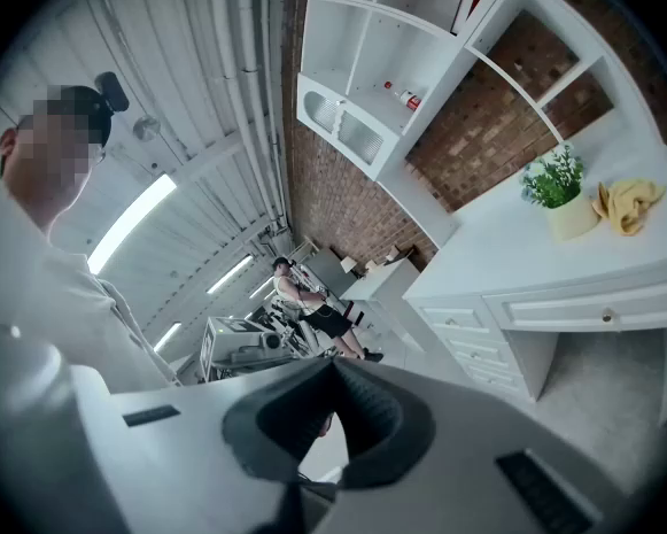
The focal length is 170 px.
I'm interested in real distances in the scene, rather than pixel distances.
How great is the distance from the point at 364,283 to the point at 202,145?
236.9 cm

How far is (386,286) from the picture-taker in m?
1.411

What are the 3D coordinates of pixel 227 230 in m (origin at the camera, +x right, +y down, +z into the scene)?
(-1.903, -0.674, 2.835)

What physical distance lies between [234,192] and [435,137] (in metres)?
2.552

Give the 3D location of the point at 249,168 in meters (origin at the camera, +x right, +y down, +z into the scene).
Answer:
(-1.156, -1.380, 2.107)

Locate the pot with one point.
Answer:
(571,218)

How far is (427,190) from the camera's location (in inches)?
39.43

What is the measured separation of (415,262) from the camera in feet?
5.200

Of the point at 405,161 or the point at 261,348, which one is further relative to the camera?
the point at 405,161

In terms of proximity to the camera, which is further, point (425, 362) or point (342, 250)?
point (342, 250)

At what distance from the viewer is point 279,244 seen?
4.146 m

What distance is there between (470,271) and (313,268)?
235.4cm

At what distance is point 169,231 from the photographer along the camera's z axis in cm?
178.2

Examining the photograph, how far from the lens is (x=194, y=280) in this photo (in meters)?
2.854

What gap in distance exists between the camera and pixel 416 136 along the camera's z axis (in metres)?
0.696

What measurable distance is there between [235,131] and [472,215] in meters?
2.310

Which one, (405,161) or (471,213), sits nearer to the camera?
(471,213)

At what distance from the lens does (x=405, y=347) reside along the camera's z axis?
1.660m
